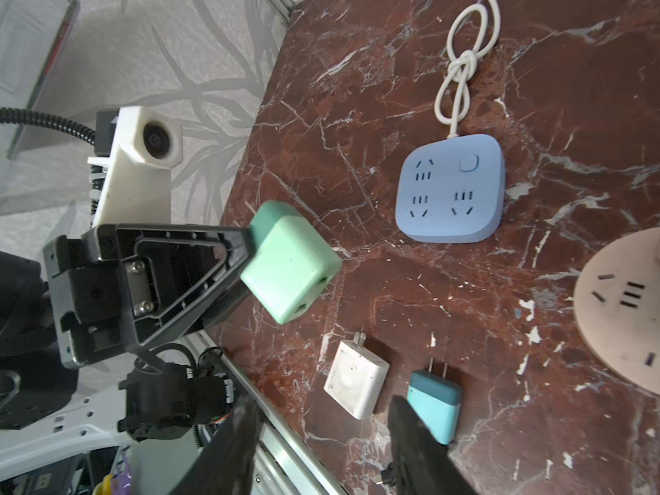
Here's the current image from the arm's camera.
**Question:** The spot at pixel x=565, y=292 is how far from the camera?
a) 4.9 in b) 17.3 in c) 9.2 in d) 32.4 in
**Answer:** c) 9.2 in

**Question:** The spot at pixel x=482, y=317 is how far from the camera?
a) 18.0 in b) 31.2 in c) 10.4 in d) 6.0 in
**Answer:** c) 10.4 in

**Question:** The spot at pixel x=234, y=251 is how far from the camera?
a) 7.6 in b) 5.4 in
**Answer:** b) 5.4 in

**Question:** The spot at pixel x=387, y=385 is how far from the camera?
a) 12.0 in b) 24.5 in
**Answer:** a) 12.0 in

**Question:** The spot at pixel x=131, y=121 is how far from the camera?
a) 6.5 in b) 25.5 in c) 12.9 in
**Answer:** a) 6.5 in

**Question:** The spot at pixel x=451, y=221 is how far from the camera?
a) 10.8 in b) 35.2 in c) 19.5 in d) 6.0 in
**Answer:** a) 10.8 in

